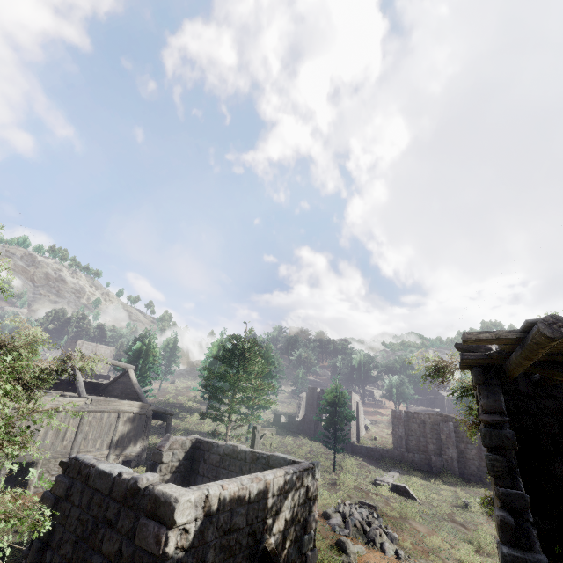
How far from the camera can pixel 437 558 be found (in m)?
15.1

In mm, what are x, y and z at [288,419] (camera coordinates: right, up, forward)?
(1143, -21045, 43031)

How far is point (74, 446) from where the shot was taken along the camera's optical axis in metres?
17.3

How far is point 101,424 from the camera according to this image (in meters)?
18.9

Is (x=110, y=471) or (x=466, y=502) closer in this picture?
(x=110, y=471)

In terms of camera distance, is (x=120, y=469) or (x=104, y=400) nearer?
(x=120, y=469)

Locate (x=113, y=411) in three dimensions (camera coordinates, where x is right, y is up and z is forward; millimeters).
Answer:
(-11692, -9053, 19641)

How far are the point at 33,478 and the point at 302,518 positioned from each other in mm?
16627

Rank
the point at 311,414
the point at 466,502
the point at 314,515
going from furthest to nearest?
1. the point at 311,414
2. the point at 466,502
3. the point at 314,515

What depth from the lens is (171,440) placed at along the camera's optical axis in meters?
11.0

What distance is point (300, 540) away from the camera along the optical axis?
794 centimetres

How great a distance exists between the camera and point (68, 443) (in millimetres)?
17203

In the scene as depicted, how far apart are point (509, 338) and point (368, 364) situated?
7534 centimetres

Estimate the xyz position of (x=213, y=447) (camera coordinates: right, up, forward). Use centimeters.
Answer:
(-275, -670, 1138)

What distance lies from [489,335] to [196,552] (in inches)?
248

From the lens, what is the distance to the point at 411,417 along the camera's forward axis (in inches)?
1303

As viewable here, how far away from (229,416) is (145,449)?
20.8 ft

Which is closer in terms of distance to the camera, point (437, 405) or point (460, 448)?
point (460, 448)

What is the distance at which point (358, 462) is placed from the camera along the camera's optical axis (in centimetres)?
2961

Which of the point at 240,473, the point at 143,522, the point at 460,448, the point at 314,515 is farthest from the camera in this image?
the point at 460,448

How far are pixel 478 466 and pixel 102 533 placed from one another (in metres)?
35.9

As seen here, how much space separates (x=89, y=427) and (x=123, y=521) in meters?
16.8

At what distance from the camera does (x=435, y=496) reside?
23.9 meters
